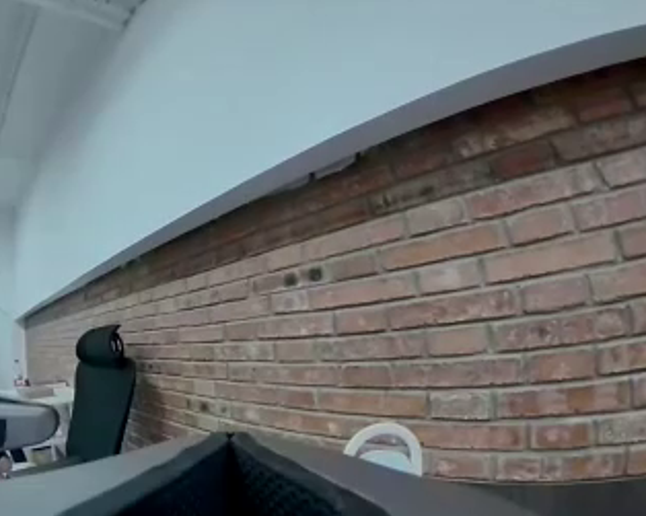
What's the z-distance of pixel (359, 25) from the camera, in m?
0.568 m
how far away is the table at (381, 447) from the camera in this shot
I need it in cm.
31.6 cm
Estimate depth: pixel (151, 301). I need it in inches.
43.5 in
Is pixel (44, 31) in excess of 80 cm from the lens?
Yes
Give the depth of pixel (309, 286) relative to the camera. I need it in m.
0.739 m
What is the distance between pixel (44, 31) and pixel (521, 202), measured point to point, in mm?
2705 mm
